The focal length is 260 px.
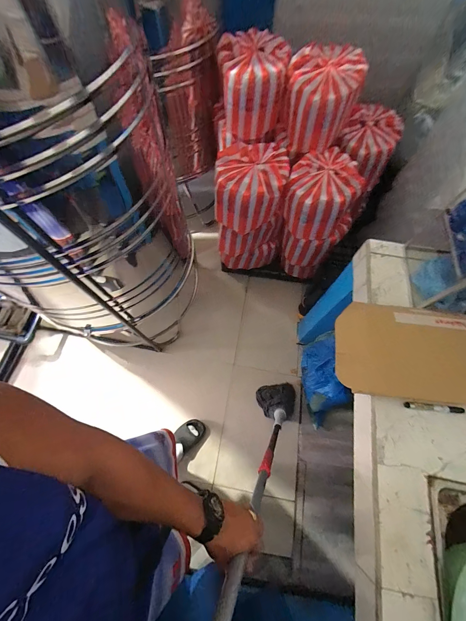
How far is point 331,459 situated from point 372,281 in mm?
978

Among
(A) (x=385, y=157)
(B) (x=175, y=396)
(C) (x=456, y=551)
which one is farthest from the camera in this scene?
(B) (x=175, y=396)

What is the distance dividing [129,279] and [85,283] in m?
0.659

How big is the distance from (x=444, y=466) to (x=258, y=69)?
1.334 m

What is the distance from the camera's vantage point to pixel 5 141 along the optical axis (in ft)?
1.348

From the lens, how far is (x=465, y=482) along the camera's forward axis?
1.887 feet

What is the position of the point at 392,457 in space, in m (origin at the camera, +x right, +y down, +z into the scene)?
(0.368, 0.340, 0.591)

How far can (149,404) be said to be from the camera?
140.8 centimetres

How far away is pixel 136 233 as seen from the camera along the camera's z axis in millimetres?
729

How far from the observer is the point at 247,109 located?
3.405 ft

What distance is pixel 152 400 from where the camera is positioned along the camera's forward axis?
1.426m

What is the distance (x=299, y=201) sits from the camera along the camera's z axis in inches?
40.76

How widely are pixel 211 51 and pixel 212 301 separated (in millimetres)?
1129

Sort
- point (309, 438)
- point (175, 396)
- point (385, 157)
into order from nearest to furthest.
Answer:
point (385, 157) → point (309, 438) → point (175, 396)

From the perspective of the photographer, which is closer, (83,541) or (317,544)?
(83,541)

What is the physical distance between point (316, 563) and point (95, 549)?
1.286 metres

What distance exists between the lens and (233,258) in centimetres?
140.8

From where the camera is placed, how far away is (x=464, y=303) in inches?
25.66

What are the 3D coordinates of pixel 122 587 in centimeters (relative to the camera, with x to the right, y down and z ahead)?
(-15.2, 38.1, 35.2)

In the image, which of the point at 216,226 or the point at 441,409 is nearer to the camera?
the point at 441,409

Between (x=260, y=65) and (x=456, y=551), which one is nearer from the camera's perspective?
(x=456, y=551)

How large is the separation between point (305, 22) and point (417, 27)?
42.8 cm

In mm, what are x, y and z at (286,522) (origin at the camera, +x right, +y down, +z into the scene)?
(252, 1008, 1216)
